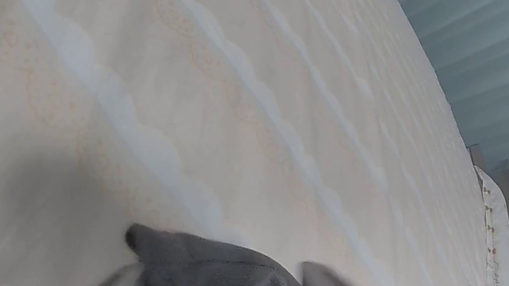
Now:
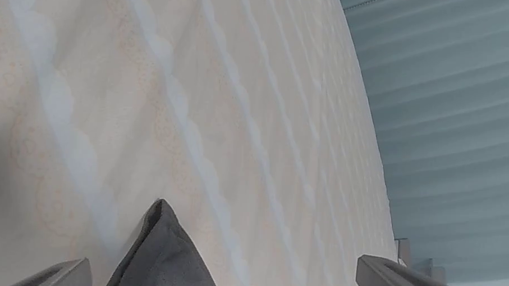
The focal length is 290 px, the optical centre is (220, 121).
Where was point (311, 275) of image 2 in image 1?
[391, 175]
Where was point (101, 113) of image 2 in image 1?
[90, 3]
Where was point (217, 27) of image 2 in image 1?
out of view
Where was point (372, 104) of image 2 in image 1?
[408, 9]
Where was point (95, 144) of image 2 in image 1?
[89, 34]
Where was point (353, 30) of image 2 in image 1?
out of view
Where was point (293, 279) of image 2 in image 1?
[372, 179]
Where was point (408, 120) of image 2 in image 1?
[449, 16]
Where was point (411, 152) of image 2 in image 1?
[461, 50]
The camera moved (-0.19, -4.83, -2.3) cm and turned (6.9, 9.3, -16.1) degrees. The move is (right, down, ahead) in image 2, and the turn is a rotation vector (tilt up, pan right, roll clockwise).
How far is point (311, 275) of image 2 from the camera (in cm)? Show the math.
Same point in image 1: (391, 175)
Lens distortion: too large to triangulate
Depth by eye ≈ 29.5 cm
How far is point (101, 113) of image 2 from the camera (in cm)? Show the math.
Same point in image 1: (90, 3)
Lens distortion: too large to triangulate
Depth by eye ≈ 13.1 cm
